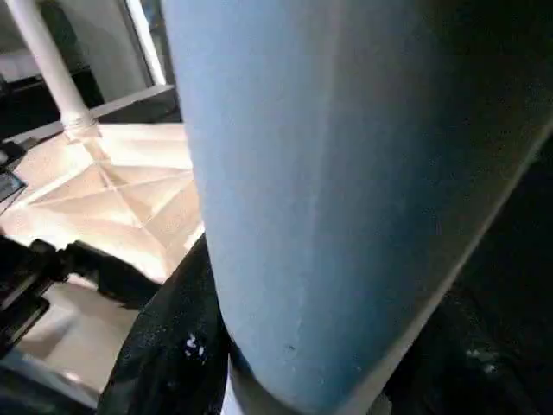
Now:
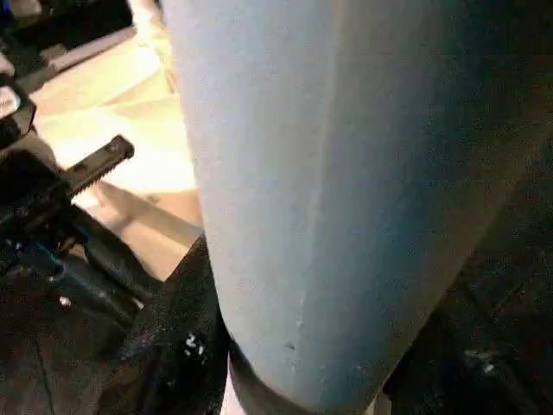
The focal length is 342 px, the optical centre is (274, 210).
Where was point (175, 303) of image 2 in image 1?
on the gripper
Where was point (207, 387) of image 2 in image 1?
on the gripper
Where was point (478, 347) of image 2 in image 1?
on the gripper
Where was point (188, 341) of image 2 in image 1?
on the gripper
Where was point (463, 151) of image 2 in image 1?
on the gripper
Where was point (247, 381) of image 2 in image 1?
on the gripper
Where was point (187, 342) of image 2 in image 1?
on the gripper
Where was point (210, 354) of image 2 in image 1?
on the gripper
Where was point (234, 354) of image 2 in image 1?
on the gripper
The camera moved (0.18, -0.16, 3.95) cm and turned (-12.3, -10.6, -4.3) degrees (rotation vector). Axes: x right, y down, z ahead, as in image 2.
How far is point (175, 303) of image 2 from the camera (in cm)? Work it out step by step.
Match in image 1: it moves with the camera, so can't triangulate
Estimated depth ≈ 8.0 cm
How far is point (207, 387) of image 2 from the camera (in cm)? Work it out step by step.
Match in image 1: it moves with the camera, so can't triangulate
Estimated depth ≈ 7.5 cm
